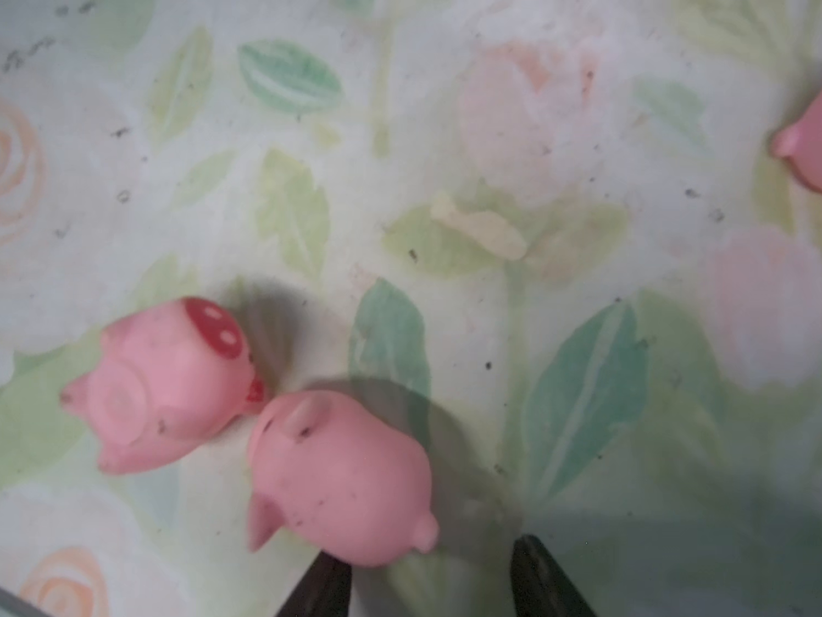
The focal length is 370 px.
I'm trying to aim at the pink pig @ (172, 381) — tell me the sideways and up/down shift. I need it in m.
0.053 to the left and 0.045 up
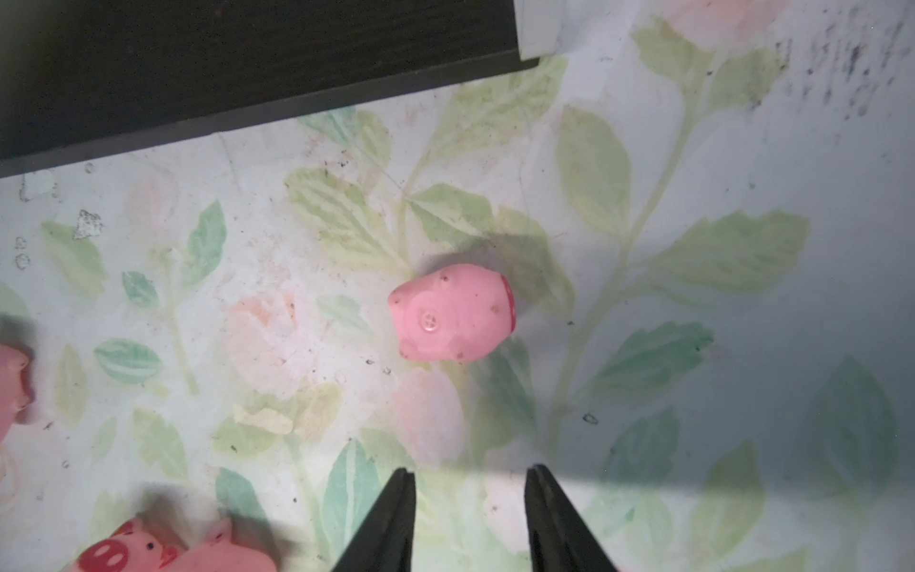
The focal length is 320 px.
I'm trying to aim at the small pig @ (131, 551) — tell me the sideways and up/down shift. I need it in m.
0.138 to the left and 0.060 down
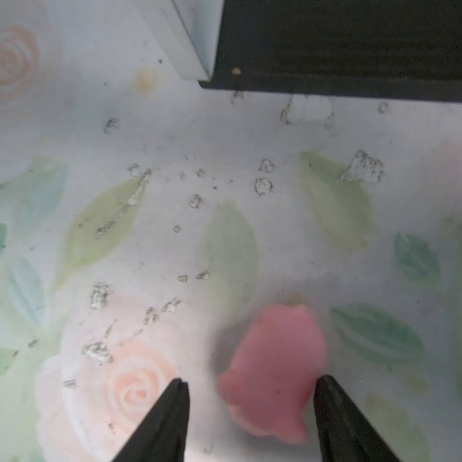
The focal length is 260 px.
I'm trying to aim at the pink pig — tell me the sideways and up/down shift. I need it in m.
0.009 to the right and 0.007 down
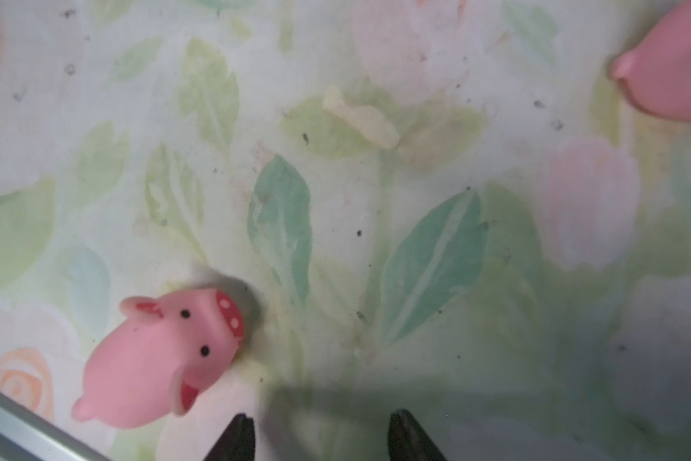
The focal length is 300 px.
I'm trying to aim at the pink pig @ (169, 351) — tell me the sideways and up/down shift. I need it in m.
0.040 to the left and 0.028 up
